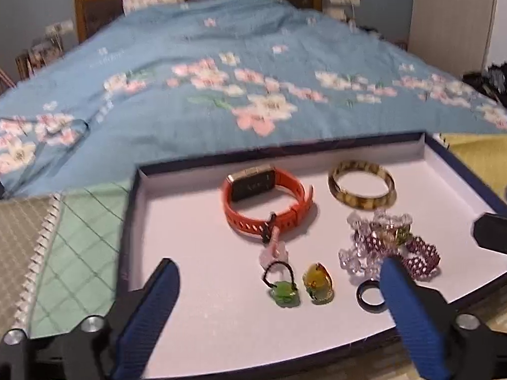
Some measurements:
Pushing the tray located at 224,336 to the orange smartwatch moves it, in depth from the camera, farther
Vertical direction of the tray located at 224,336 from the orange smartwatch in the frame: down
